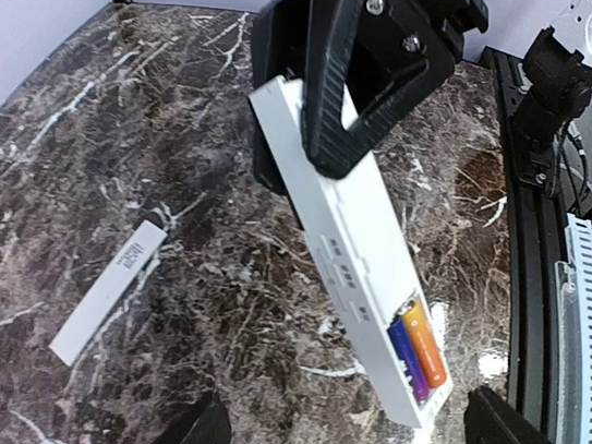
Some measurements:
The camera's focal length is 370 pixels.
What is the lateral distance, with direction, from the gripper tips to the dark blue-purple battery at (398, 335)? 1.9 centimeters to the right
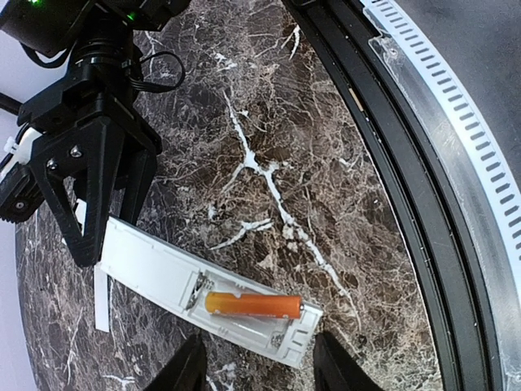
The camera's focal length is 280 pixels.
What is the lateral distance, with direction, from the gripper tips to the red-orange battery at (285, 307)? 1.0 centimeters to the right
